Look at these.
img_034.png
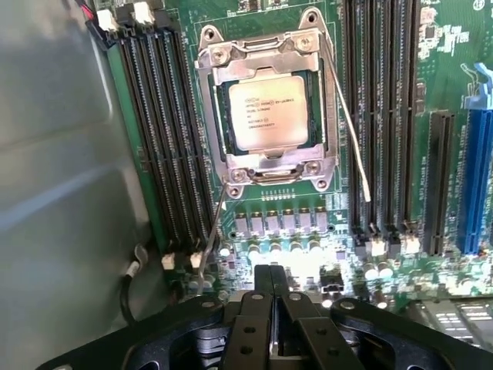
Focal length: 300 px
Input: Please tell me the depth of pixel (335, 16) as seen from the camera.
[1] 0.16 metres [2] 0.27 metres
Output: [1]
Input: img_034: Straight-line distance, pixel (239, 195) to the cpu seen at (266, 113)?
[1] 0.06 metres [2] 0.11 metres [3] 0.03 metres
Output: [1]
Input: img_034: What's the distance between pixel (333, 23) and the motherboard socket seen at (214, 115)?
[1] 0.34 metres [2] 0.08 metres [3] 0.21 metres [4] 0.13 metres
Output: [2]
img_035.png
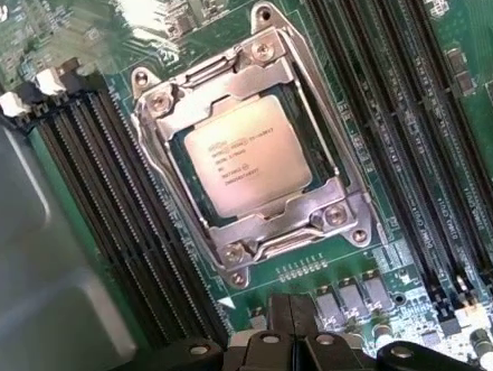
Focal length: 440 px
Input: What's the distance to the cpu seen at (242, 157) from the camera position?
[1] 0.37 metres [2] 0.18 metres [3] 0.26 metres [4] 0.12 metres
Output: [2]
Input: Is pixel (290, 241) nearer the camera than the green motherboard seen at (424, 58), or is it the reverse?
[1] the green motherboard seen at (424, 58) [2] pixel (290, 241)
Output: [1]
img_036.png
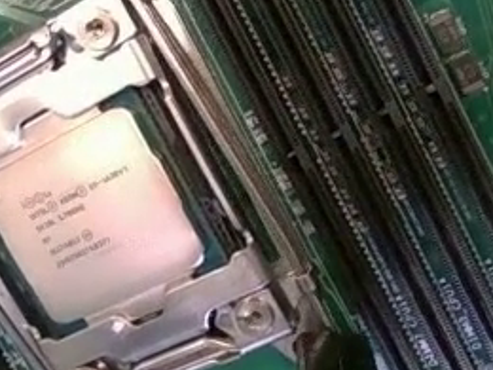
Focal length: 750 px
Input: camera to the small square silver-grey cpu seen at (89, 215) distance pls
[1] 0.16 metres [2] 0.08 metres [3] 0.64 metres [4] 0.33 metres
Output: [1]
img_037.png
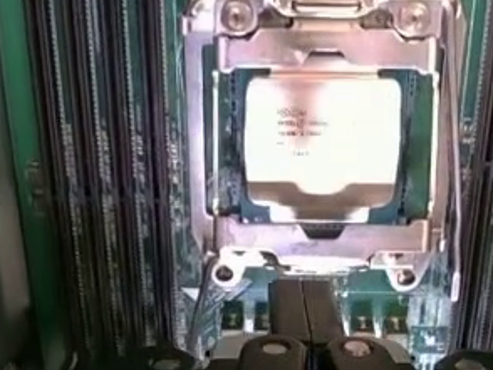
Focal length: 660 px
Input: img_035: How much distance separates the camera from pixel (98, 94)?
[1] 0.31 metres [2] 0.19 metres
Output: [2]
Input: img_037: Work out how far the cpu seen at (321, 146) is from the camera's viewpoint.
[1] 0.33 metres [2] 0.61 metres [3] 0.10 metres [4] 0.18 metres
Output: [4]
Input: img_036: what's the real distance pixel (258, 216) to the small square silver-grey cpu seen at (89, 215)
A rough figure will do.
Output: 0.04 metres.
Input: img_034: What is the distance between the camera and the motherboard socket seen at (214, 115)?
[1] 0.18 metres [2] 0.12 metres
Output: [1]
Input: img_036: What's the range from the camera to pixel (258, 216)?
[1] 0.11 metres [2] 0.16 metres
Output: [2]
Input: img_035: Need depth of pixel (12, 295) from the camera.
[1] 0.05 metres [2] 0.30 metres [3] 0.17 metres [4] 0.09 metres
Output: [3]
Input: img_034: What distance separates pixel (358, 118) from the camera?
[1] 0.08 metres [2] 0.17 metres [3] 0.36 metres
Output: [2]
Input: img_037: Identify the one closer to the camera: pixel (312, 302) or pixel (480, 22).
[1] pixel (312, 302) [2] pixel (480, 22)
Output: [1]
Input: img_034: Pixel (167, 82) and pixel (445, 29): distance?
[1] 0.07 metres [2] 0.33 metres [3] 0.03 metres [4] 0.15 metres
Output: [4]
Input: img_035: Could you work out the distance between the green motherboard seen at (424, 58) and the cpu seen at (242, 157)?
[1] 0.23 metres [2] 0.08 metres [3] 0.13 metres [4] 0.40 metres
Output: [2]
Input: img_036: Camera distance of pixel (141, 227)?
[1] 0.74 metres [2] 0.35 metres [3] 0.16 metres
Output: [3]
